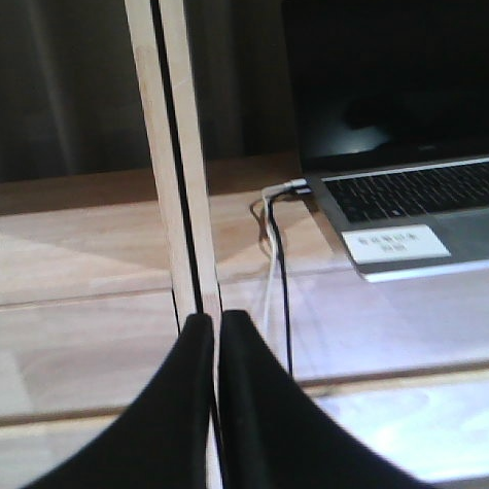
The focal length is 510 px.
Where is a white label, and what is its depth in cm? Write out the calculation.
Pixel: (415, 241)
Edges: (348, 247), (438, 240)
Apparent span = √((438 − 348)² + (247 − 240)²) = 90 px
Real span ≈ 8.0 cm
Distance from the camera = focal length × real span / apparent span = 510 × 8.0 / 90 = 45.3 cm
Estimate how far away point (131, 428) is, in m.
0.07
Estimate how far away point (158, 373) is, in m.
0.09
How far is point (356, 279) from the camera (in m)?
0.49
